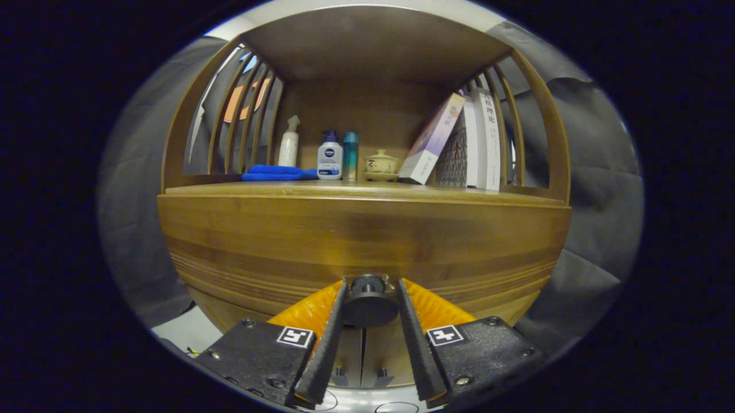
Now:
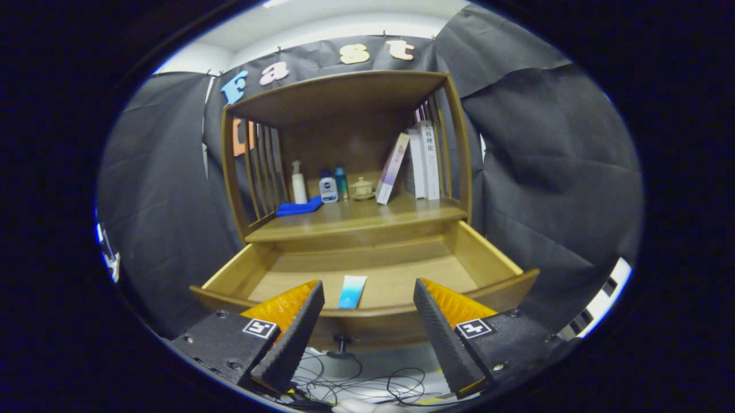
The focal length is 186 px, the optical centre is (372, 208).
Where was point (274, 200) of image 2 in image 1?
[247, 162]
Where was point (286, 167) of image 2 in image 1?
[278, 128]
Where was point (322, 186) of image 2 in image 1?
[323, 153]
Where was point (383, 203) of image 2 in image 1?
[420, 181]
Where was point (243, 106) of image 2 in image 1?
[260, 31]
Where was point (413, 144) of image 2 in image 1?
[467, 111]
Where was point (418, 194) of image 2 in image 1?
[469, 179]
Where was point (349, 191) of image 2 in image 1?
[360, 167]
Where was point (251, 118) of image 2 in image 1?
[259, 53]
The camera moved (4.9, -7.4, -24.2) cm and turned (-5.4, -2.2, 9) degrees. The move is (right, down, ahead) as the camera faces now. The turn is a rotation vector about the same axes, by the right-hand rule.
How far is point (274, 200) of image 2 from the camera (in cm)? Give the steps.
Match in image 1: (247, 162)
Lens distortion: too large to triangulate
Estimated depth: about 58.1 cm
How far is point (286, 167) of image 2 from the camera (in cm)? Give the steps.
Match in image 1: (278, 128)
Lens distortion: too large to triangulate
Estimated depth: about 66.2 cm
